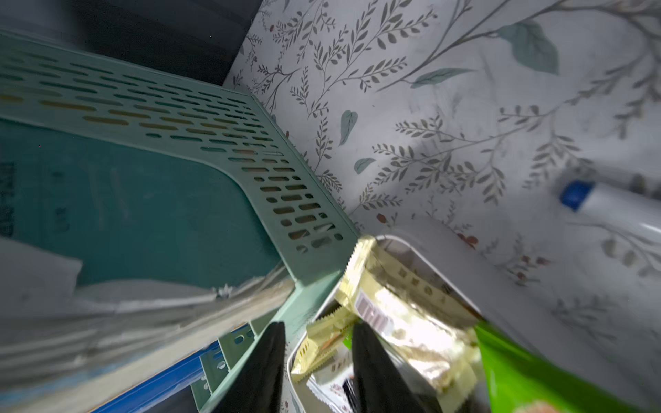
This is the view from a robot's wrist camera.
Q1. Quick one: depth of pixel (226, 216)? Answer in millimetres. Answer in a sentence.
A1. Pixel (226, 216) appears at a camera distance of 161 mm.

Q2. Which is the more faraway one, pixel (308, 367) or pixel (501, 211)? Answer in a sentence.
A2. In this photo, of pixel (308, 367) and pixel (501, 211), the more distant one is pixel (308, 367).

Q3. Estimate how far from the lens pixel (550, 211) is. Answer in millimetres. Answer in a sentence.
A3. Pixel (550, 211) sits 128 mm from the camera.

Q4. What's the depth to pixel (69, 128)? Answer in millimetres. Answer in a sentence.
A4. From where the picture was taken, pixel (69, 128) is about 145 mm away.

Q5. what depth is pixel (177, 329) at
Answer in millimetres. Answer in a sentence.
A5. The z-distance from the camera to pixel (177, 329) is 109 mm.

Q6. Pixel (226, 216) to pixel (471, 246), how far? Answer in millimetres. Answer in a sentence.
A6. Measured in 3D, the distance from pixel (226, 216) to pixel (471, 246) is 168 mm.

